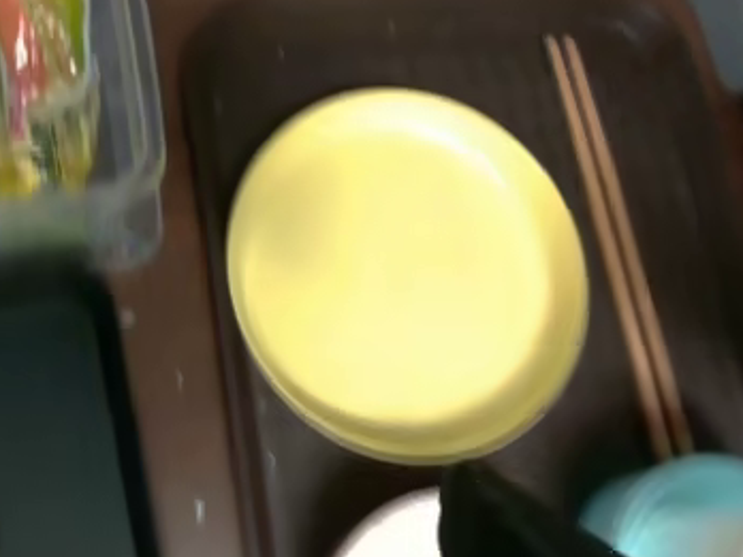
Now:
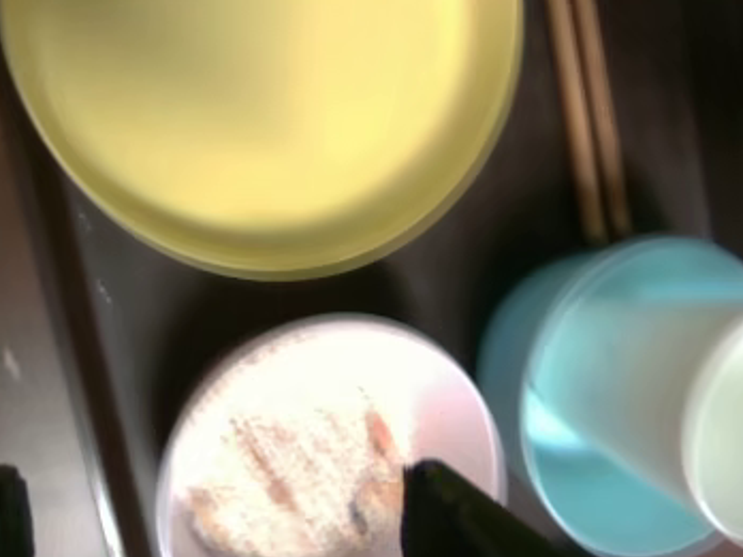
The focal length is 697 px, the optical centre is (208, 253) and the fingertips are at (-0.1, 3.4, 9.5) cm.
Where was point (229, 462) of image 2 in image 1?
out of view
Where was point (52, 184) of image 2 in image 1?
[242, 375]
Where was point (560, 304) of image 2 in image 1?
[632, 505]
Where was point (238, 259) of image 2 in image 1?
[373, 442]
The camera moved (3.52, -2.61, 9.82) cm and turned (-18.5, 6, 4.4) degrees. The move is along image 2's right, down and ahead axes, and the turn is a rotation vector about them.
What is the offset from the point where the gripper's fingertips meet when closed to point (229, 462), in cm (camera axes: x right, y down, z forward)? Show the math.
Match in image 1: out of view, so can't triangulate
Depth ≈ 24.9 cm
Right of the camera = (x − centre x) × depth ÷ focal length = (229 − 208) × 24.9 ÷ 697 = 0.8 cm
Down from the camera = (y − centre y) × depth ÷ focal length = (462 − 253) × 24.9 ÷ 697 = 7.5 cm
Offset = (right, down, depth) − fingertips = (0.8, 7.5, 24.9) − (-0.1, 3.4, 9.5) = (0.9, 4.1, 15.4) cm
Would closing now pinch that exact spot? no
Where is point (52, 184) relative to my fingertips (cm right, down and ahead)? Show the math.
Match in image 1: (242, 375)
Lens distortion: small
With the camera's turn undone = (242, 375) rotated by (18.5, -6, -4.4) degrees = (169, 148)
Disparity in x = 169 − 52 = 117 px
Pixels from centre = 169 − 208 = -39 px
Depth = (focal length × move right − pixels from centre × move ahead) ÷ disparity = (697 × 3.52 − (-39) × 9.82) ÷ 117 = (2453.44 − (-382.98)) ÷ 117 = 2836.42 ÷ 117 = 24.2 cm
Right of the camera = (x − centre x) × depth ÷ focal length = (52 − 208) × 24.2 ÷ 697 = -5.4 cm
Down from the camera = (y − centre y) × depth ÷ focal length = (184 − 253) × 24.2 ÷ 697 = -2.4 cm
Offset = (right, down, depth) − fingertips = (-5.4, -2.4, 24.2) − (-0.1, 3.4, 9.5) = (-5.3, -5.8, 14.7) cm
Would closing now pinch that exact spot? no
